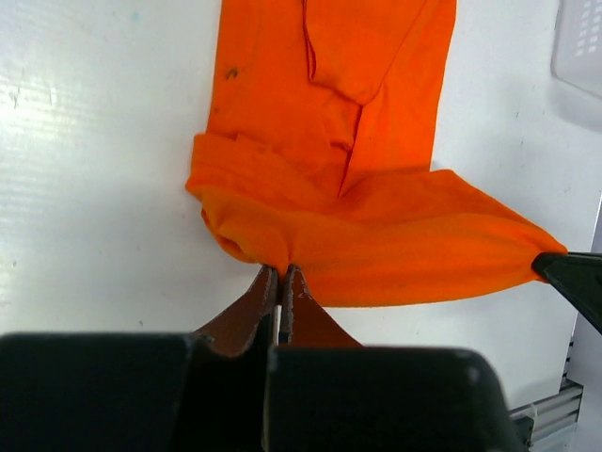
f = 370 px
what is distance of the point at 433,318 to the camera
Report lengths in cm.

41.0 centimeters

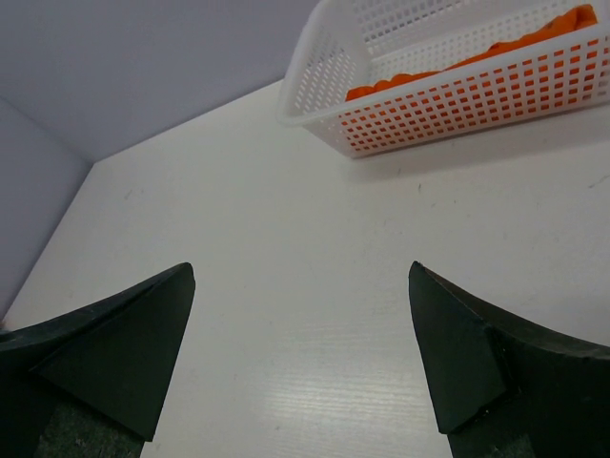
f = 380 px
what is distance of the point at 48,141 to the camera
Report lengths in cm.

90.1 centimeters

